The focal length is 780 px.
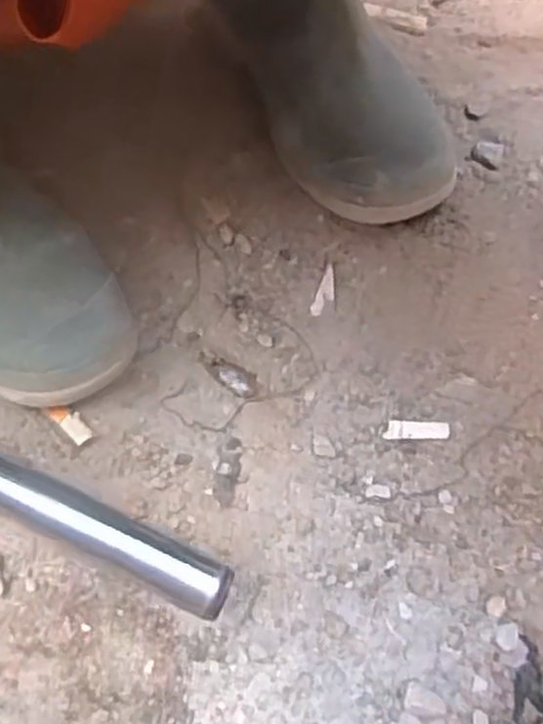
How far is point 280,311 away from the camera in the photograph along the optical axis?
0.485m

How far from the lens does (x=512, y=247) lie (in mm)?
511

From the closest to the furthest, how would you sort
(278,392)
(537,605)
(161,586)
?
(161,586), (537,605), (278,392)

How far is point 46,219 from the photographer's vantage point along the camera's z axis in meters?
0.433

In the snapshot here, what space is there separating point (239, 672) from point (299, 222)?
10.54 inches

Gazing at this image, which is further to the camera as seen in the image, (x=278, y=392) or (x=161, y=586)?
(x=278, y=392)

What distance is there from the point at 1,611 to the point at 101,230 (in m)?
0.238

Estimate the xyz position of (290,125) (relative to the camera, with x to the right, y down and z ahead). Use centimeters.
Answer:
(1.0, -15.2, 49.7)

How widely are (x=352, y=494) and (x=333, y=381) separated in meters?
0.067

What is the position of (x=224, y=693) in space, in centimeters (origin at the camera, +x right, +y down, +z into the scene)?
(-2.5, 15.5, 38.4)

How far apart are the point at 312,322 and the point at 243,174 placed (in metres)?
0.117

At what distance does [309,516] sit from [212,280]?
0.153 meters

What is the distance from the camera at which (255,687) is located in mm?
387

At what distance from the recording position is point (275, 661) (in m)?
0.394

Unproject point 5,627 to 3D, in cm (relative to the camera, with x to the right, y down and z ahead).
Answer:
(-13.3, 13.1, 38.5)

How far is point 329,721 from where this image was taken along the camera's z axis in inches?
15.14

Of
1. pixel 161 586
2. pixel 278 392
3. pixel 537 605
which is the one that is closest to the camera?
pixel 161 586

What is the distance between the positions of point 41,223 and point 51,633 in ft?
0.718

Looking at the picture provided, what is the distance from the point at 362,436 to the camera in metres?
0.450

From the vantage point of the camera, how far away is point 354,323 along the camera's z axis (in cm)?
48.3

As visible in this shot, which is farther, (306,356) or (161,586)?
(306,356)

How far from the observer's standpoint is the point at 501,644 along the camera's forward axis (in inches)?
16.11
